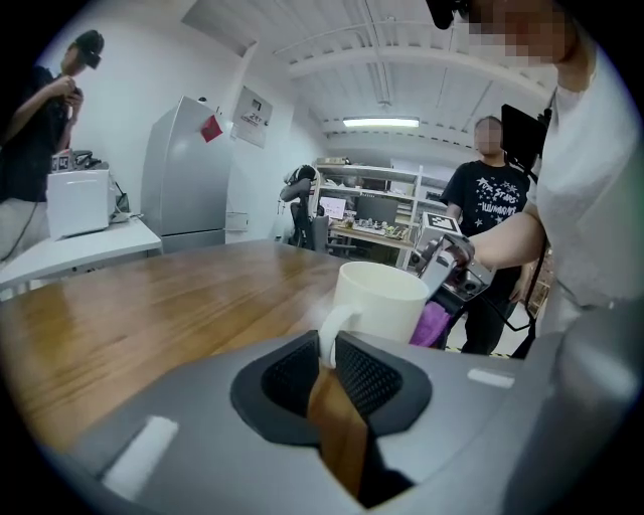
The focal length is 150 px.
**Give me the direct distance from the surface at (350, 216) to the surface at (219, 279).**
254cm

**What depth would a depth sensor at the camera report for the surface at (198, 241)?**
93cm

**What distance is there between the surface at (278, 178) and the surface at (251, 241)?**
189cm

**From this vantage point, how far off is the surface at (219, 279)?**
27cm

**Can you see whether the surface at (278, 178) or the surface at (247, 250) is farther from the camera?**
the surface at (278, 178)

